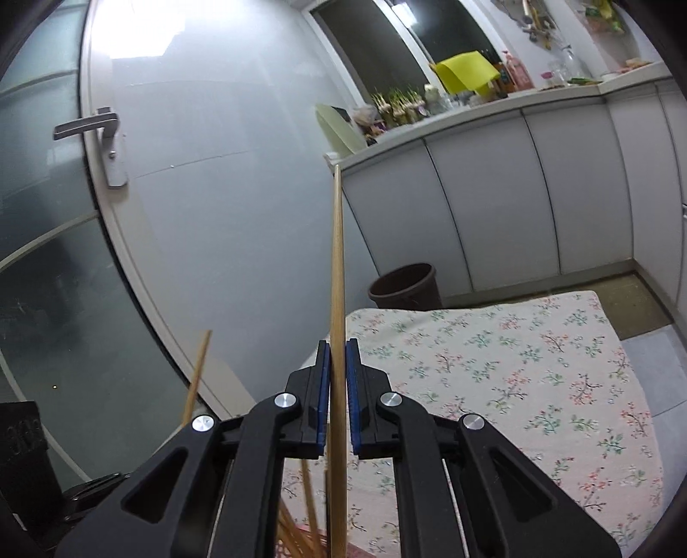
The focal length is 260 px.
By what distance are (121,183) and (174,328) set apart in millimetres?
251

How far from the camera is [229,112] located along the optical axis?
2.100 ft

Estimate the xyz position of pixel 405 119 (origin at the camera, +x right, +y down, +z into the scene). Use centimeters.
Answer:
(38.3, -95.2, 127.1)

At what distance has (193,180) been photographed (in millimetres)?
537

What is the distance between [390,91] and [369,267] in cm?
113.9

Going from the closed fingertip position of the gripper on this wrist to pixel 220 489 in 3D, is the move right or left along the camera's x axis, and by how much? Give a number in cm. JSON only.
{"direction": "left", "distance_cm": 3.4}

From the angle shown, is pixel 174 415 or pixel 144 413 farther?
pixel 174 415

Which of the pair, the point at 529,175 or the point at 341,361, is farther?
the point at 529,175

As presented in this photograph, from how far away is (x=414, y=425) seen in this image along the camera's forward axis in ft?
0.224

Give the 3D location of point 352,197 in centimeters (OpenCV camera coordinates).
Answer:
(5.9, -36.7, 107.2)

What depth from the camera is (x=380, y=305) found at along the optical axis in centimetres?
87.0

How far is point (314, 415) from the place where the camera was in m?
0.077

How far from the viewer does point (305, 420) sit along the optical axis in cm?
7.5

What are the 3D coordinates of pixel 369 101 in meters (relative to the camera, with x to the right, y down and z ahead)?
(0.194, -1.178, 1.393)

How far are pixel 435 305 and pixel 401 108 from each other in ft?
3.765

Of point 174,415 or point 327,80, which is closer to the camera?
point 174,415

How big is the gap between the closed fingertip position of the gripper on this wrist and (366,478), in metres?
0.274

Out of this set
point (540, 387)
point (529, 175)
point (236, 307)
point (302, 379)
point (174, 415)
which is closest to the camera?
point (302, 379)

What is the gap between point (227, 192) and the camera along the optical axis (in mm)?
619

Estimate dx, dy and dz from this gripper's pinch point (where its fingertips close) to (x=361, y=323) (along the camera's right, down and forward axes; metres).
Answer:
(0.052, 0.054, 0.487)

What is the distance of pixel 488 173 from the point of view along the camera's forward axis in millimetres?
768

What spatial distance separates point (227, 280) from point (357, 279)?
22.58 inches

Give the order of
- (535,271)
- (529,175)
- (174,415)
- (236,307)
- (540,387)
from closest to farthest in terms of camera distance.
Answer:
(540,387) < (174,415) < (236,307) < (529,175) < (535,271)

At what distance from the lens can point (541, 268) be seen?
81.2 cm

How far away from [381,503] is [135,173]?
73.2cm

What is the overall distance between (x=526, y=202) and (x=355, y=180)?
681 mm

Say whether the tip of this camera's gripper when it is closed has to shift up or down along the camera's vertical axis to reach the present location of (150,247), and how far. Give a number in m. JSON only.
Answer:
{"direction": "up", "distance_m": 0.095}
